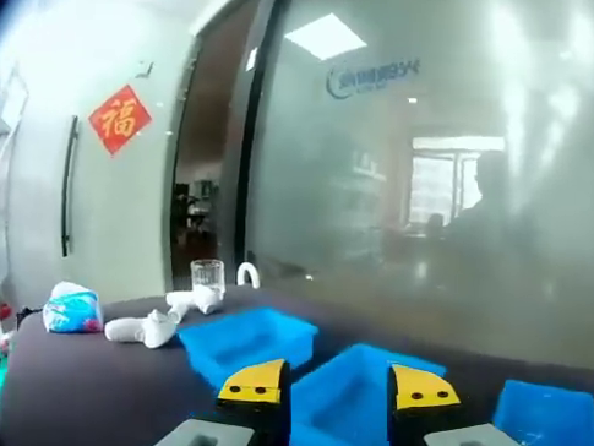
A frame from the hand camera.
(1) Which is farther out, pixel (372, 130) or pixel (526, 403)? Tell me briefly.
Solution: Pixel (372, 130) is farther.
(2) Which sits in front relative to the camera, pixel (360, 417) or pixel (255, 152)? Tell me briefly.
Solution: Going with pixel (360, 417).
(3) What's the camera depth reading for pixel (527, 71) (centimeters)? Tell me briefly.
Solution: 25.4 cm.
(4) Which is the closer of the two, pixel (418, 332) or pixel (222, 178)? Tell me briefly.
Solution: pixel (418, 332)
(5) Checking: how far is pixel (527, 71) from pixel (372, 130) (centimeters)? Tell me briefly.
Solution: 33.5 cm or so.
